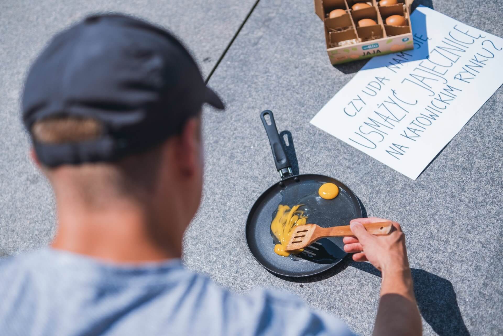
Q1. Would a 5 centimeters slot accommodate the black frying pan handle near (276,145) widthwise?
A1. yes

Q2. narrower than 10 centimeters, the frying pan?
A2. no

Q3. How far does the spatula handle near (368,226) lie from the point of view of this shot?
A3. roughly 96.1 centimeters

